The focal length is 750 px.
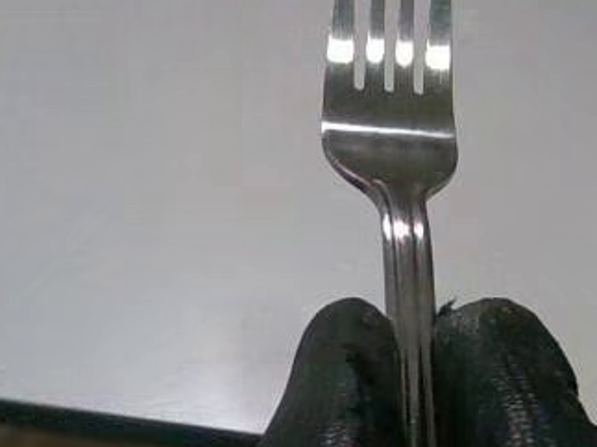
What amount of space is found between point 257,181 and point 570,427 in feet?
1.019

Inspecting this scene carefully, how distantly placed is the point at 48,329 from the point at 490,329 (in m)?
0.239

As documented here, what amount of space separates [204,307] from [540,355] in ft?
0.740

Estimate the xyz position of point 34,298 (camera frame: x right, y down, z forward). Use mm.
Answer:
(-104, 30, 305)

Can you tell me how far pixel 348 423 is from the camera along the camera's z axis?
2.63 inches

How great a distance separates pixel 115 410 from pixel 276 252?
9.9cm

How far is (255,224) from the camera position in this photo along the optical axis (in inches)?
13.35

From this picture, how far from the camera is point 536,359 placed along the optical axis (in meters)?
0.075

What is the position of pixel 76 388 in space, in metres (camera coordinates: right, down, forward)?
(-0.075, 0.057, 0.260)

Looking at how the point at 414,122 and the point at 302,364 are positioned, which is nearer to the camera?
the point at 302,364

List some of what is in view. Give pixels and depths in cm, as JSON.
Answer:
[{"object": "shiny metal fork", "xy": [396, 71], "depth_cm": 12.6}]

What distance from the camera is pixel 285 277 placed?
0.304 metres

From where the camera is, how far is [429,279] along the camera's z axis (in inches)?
4.23

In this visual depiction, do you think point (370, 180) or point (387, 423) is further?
point (370, 180)

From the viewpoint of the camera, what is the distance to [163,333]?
282 millimetres

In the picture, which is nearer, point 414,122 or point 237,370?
point 414,122

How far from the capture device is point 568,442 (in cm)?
6.3

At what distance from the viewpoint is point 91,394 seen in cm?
25.7
